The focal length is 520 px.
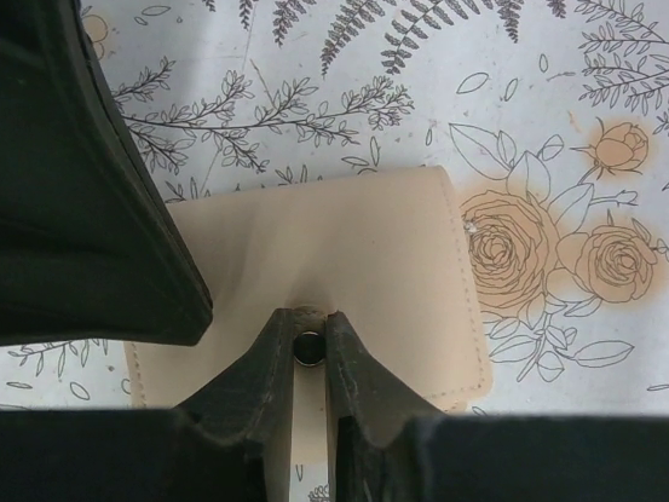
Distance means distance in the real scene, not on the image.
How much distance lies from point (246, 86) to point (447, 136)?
6.9 cm

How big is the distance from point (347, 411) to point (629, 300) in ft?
0.457

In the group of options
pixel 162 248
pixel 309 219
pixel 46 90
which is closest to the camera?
pixel 46 90

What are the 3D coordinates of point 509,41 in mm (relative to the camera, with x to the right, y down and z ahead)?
(60, -72, 183)

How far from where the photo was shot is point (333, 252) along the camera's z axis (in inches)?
6.33

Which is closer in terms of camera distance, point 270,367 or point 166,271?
point 270,367

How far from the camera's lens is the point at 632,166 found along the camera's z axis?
18.3cm

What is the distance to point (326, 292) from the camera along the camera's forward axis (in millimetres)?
159

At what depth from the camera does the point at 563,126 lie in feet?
0.598

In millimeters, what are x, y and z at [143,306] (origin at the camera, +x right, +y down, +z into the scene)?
(-47, 14, 125)

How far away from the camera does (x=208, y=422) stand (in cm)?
7.1

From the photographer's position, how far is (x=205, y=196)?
159 millimetres

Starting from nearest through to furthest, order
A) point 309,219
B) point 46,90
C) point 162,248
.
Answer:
point 46,90, point 162,248, point 309,219

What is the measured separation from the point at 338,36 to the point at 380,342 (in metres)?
0.103

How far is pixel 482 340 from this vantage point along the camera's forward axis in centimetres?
16.7

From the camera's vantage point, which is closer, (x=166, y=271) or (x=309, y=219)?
(x=166, y=271)

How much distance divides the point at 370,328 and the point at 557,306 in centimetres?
6.6

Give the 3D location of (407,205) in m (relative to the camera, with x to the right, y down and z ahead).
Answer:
(0.022, -0.014, 0.165)

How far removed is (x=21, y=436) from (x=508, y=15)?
196 millimetres

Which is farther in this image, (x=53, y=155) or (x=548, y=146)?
(x=548, y=146)

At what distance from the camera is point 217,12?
0.575ft

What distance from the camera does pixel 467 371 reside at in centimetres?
16.3

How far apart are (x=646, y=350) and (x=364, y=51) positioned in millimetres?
138
